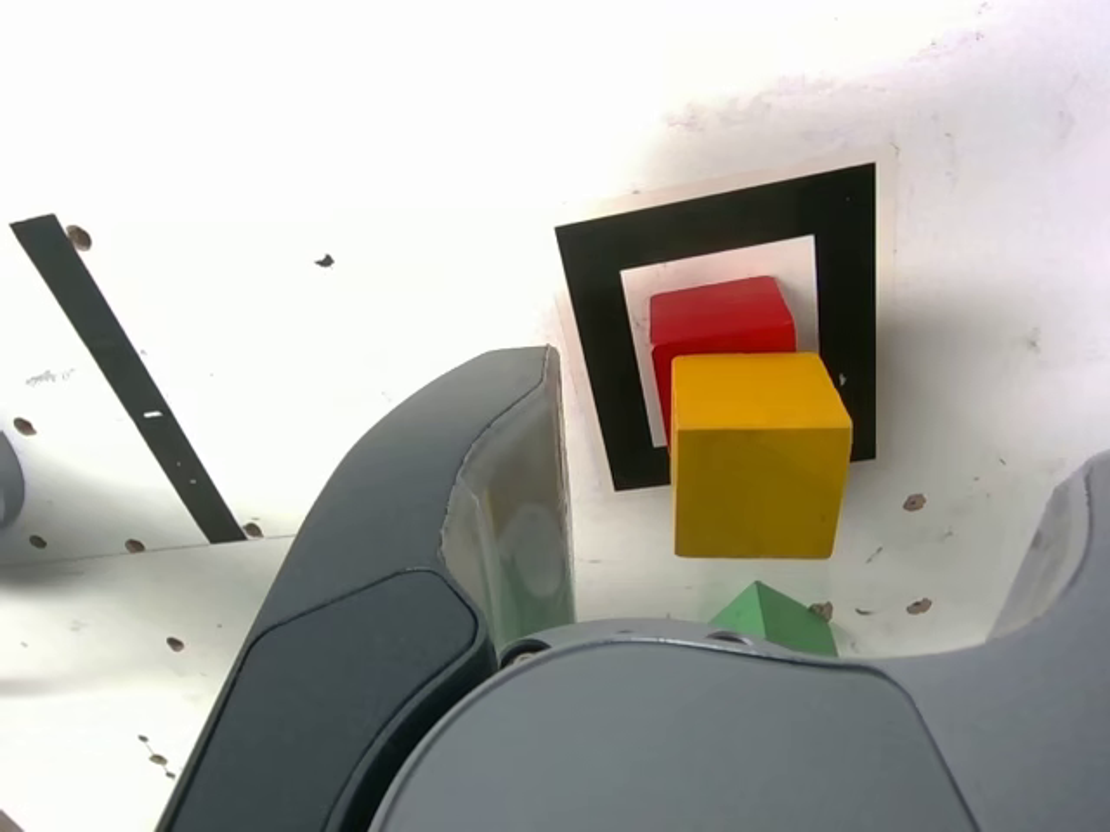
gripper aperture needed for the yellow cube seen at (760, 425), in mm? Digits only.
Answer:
41
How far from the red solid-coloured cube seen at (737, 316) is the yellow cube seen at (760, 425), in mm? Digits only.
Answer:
51
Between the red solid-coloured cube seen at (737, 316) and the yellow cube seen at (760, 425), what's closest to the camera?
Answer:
yellow cube
